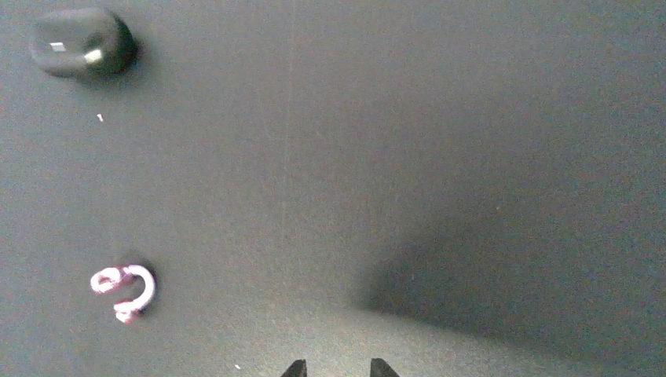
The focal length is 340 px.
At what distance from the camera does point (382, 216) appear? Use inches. 5.6 in.
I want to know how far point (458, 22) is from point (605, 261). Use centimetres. 10.9 cm.
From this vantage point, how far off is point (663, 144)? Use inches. 4.6 in.
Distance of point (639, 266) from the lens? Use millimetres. 114 mm.
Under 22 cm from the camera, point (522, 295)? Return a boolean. True
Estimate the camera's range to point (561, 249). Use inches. 4.8 in.
